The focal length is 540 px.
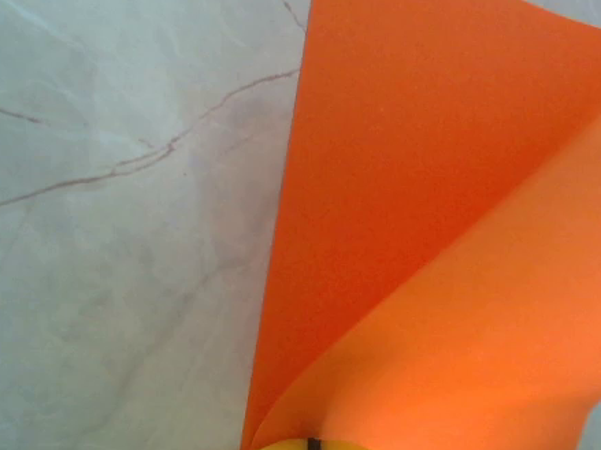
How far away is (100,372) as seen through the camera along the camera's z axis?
0.071 metres

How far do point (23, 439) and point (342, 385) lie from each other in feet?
0.161

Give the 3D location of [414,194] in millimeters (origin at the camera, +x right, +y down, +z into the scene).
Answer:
(19, -5, 92)

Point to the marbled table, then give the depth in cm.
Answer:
[73,211], 6.6 cm

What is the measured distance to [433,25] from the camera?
0.088 m

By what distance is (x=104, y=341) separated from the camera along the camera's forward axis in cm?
7.1

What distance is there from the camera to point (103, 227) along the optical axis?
68 millimetres

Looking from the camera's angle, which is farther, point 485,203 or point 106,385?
point 485,203

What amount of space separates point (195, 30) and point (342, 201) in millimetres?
33

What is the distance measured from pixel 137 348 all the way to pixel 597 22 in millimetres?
108

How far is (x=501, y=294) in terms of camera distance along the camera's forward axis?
4.24 inches

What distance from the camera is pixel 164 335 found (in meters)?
0.075

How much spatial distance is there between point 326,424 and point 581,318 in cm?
7.2

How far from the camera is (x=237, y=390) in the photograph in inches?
3.25

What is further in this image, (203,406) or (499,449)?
(499,449)

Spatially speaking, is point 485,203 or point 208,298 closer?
point 208,298

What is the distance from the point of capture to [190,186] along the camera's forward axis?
7.3 cm

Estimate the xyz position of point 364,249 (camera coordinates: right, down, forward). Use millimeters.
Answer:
(11, 4, 89)
